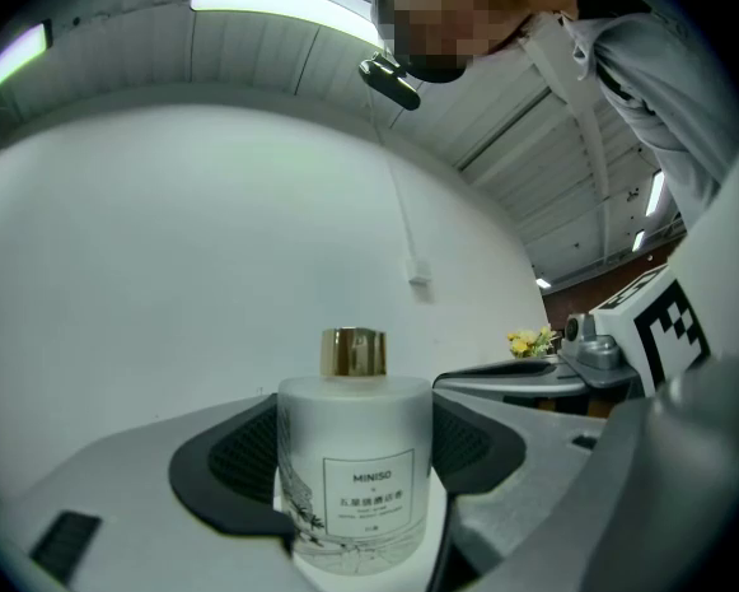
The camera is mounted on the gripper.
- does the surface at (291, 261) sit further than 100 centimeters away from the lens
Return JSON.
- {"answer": false}
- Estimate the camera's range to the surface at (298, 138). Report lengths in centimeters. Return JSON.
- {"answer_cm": 67}
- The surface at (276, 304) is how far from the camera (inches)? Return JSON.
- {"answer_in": 17}
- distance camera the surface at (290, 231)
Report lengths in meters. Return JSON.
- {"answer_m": 0.51}
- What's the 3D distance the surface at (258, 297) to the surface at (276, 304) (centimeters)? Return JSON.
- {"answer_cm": 5}
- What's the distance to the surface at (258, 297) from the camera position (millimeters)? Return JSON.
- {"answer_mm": 416}
